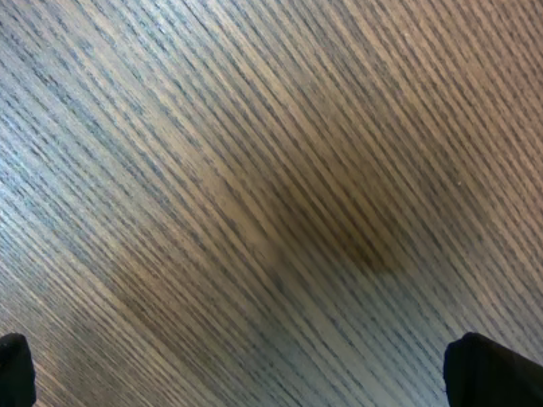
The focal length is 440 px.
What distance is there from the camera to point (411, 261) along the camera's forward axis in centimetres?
11.9

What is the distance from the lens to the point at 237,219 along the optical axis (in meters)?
0.12

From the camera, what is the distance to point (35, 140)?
0.11 m

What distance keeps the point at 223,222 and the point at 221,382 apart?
0.05 metres

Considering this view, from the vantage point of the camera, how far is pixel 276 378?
125 millimetres

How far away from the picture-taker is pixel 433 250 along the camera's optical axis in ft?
0.39

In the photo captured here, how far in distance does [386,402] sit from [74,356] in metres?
0.09

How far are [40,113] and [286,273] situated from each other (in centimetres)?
7.6

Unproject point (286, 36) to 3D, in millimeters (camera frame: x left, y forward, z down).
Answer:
(-4, 105, -40)

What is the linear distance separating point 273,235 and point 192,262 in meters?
0.02

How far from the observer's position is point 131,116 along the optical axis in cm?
10.8

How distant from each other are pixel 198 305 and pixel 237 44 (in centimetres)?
6.9

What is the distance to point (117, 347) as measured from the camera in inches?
4.80

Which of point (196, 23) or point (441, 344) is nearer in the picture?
point (196, 23)

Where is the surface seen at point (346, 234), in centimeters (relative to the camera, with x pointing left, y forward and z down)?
(-1.9, 11.6, 0.8)

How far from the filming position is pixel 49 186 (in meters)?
0.11

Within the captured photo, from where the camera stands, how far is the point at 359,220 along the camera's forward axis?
11.6cm

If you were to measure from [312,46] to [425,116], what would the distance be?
0.108 ft

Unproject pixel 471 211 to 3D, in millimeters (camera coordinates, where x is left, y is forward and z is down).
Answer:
(-52, 116, 2)
